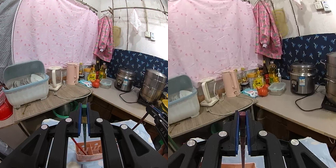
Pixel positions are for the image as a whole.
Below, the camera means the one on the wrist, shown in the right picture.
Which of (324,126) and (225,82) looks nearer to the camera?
(324,126)

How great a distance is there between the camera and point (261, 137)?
6.9 cm

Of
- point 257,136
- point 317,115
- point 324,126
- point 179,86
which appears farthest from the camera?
point 179,86

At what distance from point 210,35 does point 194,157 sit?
1044 mm

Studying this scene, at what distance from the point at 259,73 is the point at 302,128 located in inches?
26.74

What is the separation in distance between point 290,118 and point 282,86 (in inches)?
15.65

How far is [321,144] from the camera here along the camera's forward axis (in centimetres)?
33.1

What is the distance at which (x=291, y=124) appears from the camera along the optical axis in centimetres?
68.5

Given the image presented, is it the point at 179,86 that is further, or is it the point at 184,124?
the point at 179,86

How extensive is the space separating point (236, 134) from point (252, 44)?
4.112ft

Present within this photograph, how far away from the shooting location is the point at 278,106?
0.736 metres

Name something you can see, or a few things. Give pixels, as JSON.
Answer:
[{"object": "dark maroon chopstick", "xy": [242, 150]}]

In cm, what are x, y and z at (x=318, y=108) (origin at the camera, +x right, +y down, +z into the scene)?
(46.5, 16.4, 59.4)

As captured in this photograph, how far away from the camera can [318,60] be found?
0.855m

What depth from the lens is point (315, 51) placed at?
83.8 cm

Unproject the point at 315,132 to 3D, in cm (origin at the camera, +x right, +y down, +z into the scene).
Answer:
(39.5, 28.6, 48.0)

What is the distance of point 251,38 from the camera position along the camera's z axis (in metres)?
1.190

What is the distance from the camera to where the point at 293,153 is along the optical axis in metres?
0.050
